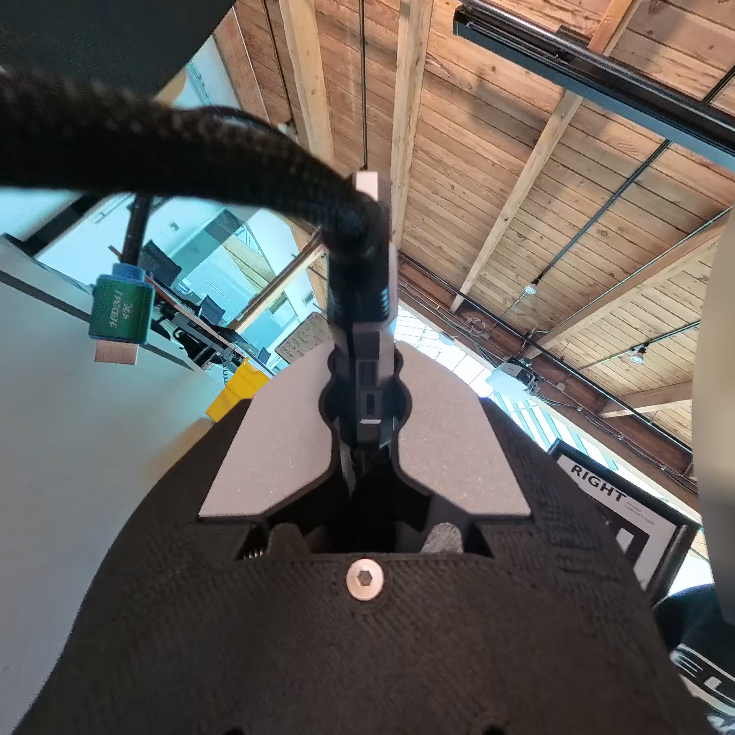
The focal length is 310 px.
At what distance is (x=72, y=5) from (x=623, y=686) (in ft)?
1.957

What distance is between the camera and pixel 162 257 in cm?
283.3

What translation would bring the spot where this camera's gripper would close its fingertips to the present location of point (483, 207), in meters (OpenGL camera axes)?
(1.203, 1.649, -3.057)

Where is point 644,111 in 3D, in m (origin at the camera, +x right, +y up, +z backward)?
(1.407, 1.300, -1.566)

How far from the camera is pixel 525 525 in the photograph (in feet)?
0.199

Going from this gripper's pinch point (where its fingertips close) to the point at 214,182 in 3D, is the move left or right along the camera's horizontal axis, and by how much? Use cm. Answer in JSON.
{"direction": "left", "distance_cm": 2.2}

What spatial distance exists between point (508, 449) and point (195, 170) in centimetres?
8.3

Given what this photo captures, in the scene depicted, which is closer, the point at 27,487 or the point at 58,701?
the point at 58,701

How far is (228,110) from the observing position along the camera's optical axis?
4072 mm

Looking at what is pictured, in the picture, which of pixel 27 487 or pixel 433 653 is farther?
pixel 27 487

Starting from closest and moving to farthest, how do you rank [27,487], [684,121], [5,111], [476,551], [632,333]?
[5,111]
[476,551]
[27,487]
[684,121]
[632,333]

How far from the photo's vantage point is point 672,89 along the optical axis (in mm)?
1461

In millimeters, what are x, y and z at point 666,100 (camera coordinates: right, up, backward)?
(1445, 1292, -1490)

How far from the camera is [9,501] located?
138 millimetres

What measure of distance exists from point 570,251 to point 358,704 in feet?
11.976

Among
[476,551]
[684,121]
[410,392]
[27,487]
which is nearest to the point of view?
[476,551]

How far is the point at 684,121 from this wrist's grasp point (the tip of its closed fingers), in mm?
2441

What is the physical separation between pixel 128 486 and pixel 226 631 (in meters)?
0.215

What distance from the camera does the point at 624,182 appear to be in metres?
2.242

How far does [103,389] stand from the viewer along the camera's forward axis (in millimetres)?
300

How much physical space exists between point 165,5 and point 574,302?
3.891m

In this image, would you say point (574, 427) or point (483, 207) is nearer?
point (483, 207)

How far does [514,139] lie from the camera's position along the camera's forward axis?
250.9 cm

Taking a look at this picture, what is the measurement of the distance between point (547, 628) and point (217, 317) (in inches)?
180.90

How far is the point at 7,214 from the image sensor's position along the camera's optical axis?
3426 millimetres

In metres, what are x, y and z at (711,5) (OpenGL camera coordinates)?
(1.650, 1.736, -1.481)

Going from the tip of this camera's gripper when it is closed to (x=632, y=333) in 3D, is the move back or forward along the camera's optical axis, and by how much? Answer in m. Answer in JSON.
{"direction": "forward", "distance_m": 3.036}
